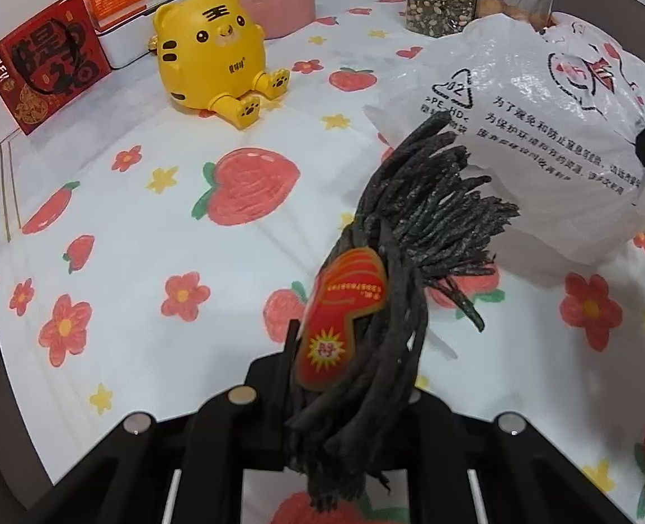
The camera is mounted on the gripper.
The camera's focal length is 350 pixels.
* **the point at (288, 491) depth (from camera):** 14.3 cm
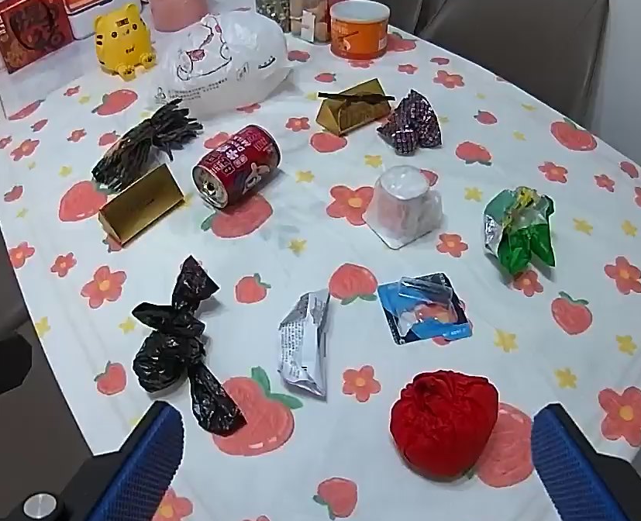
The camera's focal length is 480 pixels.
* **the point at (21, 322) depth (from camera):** 84.3 cm
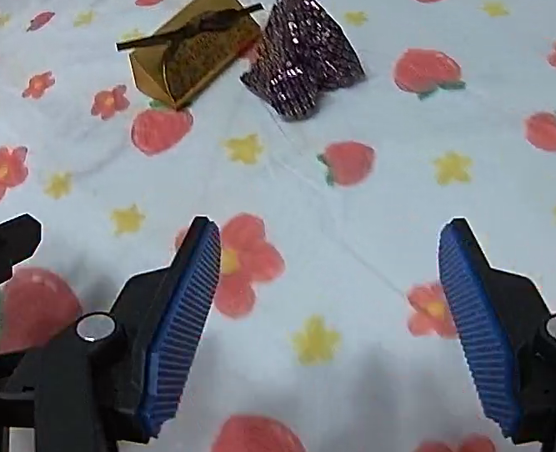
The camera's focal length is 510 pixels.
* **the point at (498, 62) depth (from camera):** 33.3 cm
